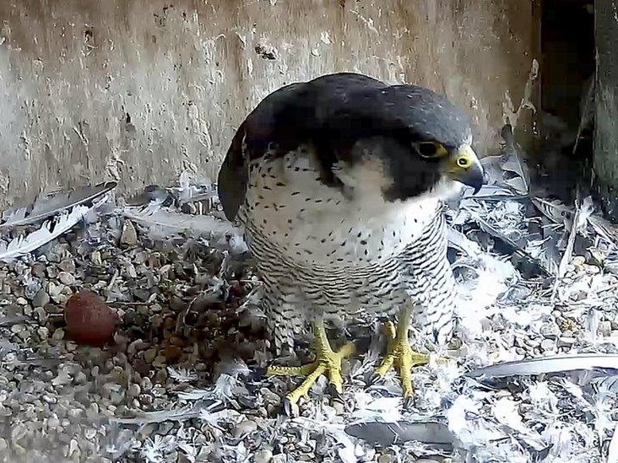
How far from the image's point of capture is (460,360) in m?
2.14

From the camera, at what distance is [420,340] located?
217cm

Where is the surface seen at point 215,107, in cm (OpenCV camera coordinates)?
(-25, -33, 267)

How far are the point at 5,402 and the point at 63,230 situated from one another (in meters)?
0.65

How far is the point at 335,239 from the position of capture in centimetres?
177

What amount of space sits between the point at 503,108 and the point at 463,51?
0.21 meters

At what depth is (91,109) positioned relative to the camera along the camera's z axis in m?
2.63

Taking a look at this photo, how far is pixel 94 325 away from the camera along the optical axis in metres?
2.23

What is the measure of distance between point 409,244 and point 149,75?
1029 millimetres

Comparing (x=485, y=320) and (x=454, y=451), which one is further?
(x=485, y=320)

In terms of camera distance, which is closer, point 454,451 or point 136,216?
point 454,451

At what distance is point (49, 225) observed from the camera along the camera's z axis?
259 cm

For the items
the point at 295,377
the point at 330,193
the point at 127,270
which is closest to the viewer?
the point at 330,193

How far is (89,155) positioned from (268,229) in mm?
1026

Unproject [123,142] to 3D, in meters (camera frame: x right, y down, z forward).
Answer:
(-0.49, -0.24, 2.69)

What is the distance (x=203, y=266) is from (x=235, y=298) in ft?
0.57

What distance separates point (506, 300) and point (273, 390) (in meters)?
0.61

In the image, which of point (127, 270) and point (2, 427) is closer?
point (2, 427)

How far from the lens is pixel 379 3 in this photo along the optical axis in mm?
2570

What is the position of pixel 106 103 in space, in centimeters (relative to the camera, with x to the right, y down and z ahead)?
(-53, -33, 263)

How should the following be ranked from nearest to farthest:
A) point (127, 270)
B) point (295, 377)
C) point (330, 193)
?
point (330, 193) → point (295, 377) → point (127, 270)

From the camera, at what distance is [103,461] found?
1863 mm

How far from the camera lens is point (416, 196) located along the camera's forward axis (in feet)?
5.36
